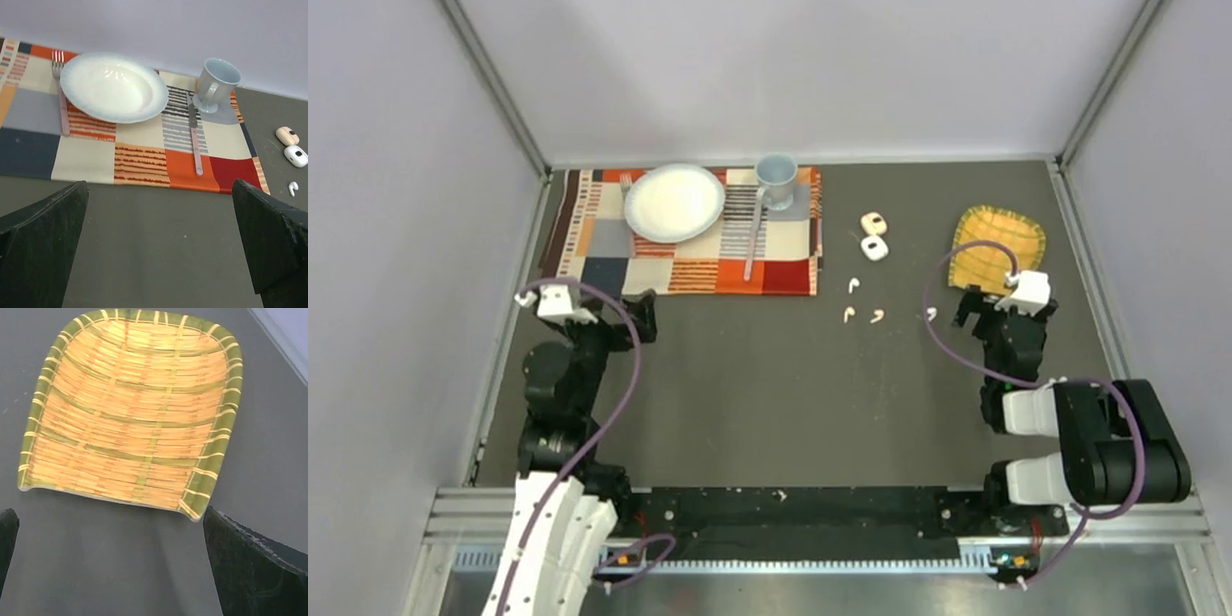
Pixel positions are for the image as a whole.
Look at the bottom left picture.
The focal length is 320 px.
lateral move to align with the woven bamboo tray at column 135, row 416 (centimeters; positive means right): 2
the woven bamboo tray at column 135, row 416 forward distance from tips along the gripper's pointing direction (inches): 5
